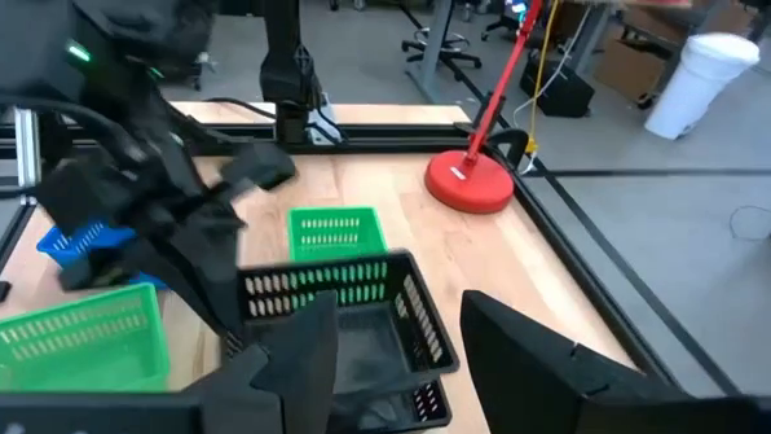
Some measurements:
Measured along the approach axis, the fingertips are short of the black basket at (396, 354) by 265 mm.
The left/right displacement of the bright green basket at (86, 345) relative to the tool tip is 287 mm left.
In gripper coordinates, the vertical delta from the gripper's pointing axis to the black basket at (396, 354) is 211 mm down.
Looking through the camera, the bright green basket at (86, 345) is about 419 mm away.
